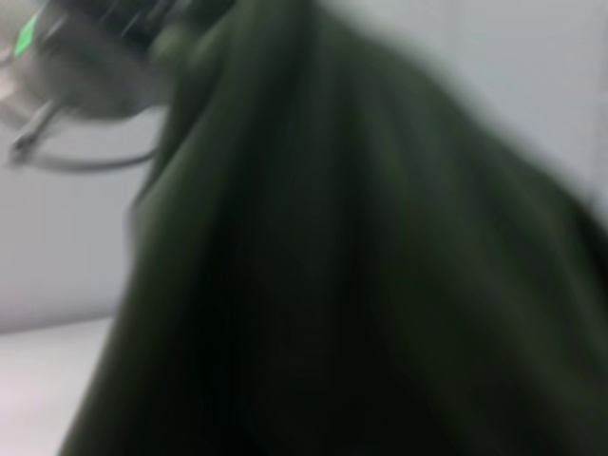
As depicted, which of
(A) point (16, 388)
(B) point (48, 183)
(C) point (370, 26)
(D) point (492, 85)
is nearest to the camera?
(A) point (16, 388)

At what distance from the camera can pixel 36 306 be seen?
716 millimetres

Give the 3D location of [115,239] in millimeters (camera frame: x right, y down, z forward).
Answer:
(-252, 13, 751)

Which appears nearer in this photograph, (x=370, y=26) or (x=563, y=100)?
(x=370, y=26)

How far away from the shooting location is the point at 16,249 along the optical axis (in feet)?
2.301

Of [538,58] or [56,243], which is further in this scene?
[538,58]

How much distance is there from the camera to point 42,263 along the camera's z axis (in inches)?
28.17

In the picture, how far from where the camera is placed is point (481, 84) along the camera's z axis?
997 millimetres

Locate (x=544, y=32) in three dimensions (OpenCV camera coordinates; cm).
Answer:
(42.2, -35.4, 104.3)

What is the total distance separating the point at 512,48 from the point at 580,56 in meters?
0.175

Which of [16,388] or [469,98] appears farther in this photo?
[469,98]

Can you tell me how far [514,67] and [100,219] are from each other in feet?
2.434

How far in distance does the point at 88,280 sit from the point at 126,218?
0.300 feet

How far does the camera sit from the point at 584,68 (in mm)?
1104

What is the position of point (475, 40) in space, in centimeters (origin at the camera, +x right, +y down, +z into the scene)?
(27.8, -31.8, 97.3)

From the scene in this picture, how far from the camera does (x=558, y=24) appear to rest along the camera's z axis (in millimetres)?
1055

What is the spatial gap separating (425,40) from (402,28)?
48 mm

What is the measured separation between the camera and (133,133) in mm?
743

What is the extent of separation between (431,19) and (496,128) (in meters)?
0.233

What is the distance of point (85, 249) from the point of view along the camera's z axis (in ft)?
2.416

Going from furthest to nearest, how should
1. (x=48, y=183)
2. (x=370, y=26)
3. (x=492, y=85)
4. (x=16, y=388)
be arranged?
(x=492, y=85)
(x=370, y=26)
(x=48, y=183)
(x=16, y=388)

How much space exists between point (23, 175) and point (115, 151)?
110 millimetres

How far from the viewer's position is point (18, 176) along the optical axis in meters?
0.693
